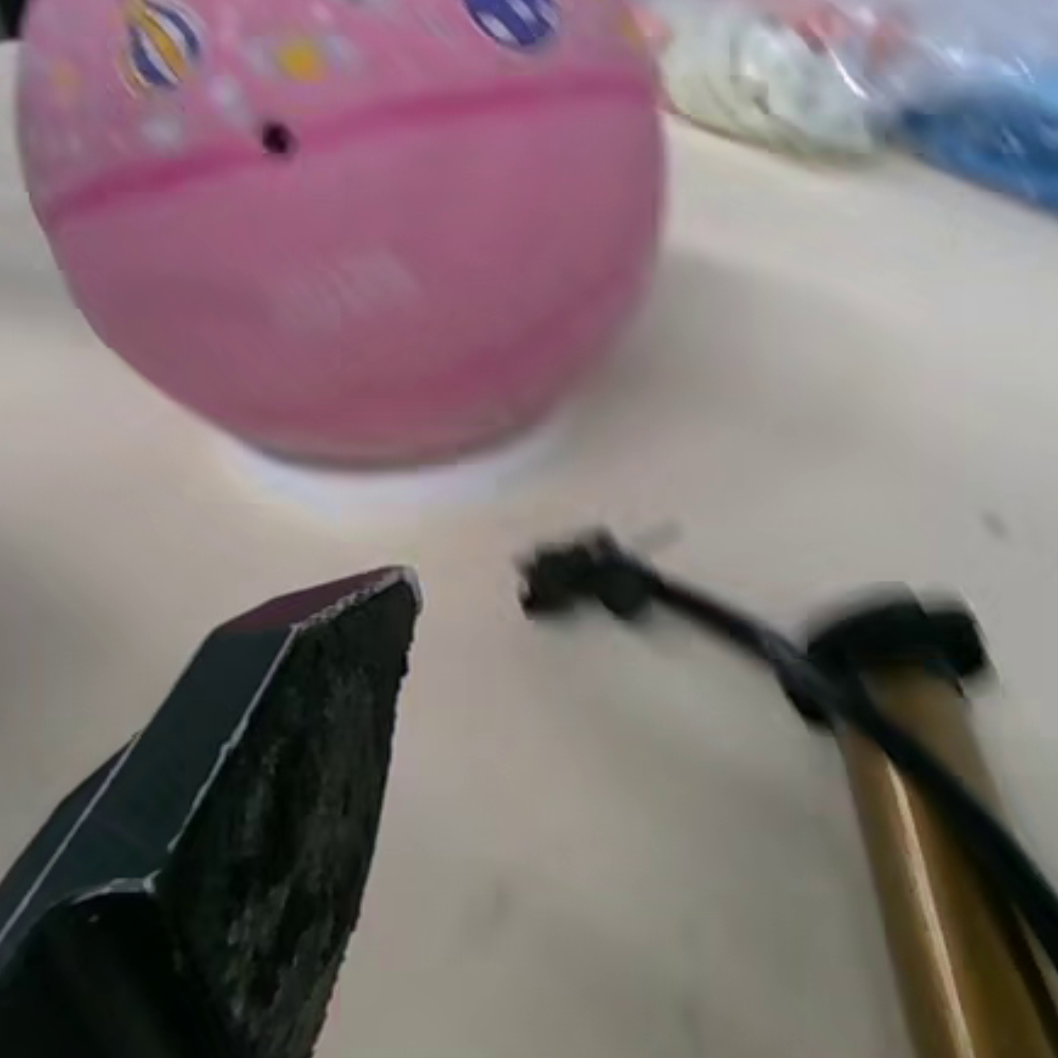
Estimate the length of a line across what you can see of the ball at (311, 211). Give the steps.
Physical size: about 15.6 cm
Edges: (35, 211), (660, 211)
Size in the image = 660 - 35 = 625 px
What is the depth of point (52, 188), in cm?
21.9
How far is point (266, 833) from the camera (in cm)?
6.6
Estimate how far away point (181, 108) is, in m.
0.201
